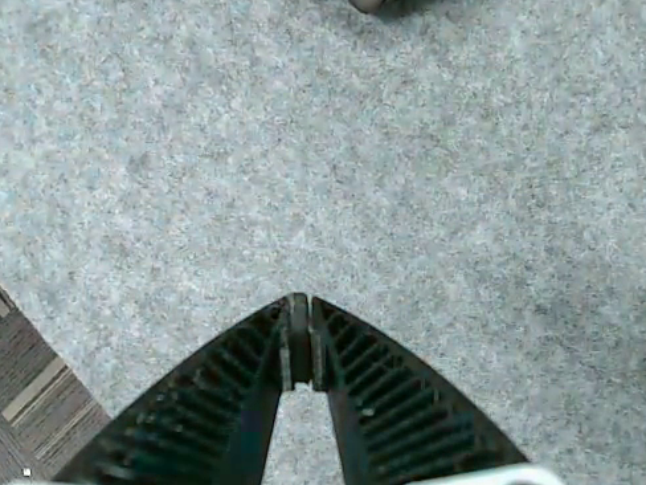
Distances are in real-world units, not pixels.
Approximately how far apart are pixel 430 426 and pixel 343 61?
158 millimetres

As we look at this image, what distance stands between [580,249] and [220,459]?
0.527ft

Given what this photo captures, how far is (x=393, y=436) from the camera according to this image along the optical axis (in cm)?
9.1

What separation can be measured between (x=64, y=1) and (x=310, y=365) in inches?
7.96

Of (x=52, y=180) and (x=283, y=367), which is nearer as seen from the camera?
(x=283, y=367)

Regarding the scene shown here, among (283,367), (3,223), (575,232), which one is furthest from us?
(3,223)

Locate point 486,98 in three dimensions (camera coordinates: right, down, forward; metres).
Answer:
(0.058, -0.051, 0.209)

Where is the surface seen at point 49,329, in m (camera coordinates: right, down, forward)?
(-0.116, 0.037, 0.260)

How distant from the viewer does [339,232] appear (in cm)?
22.8

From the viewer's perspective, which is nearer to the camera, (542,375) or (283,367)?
(283,367)

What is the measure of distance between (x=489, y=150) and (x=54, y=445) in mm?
1364

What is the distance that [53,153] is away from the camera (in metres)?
0.254

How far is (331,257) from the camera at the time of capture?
0.230m

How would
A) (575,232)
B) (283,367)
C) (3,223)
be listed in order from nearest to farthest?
1. (283,367)
2. (575,232)
3. (3,223)

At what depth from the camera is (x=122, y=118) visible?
9.64 inches

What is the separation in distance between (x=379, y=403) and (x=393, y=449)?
11mm

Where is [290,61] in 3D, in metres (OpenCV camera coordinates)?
(-0.012, -0.068, 0.226)

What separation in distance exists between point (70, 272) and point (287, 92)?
120 mm

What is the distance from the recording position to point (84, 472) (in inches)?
3.32

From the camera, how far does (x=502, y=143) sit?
0.210 meters

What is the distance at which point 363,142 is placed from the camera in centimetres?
22.2

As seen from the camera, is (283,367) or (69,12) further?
(69,12)

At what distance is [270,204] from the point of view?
0.234 meters
